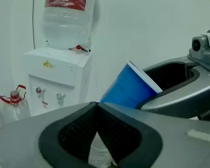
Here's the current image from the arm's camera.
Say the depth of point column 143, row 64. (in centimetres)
Approximately 66.1 cm
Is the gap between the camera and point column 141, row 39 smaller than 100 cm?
Yes
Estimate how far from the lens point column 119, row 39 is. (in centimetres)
Approximately 58.4 cm
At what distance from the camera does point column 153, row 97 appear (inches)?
Approximately 4.1 in
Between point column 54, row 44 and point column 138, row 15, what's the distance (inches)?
Approximately 20.3 in
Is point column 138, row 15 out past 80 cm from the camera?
No
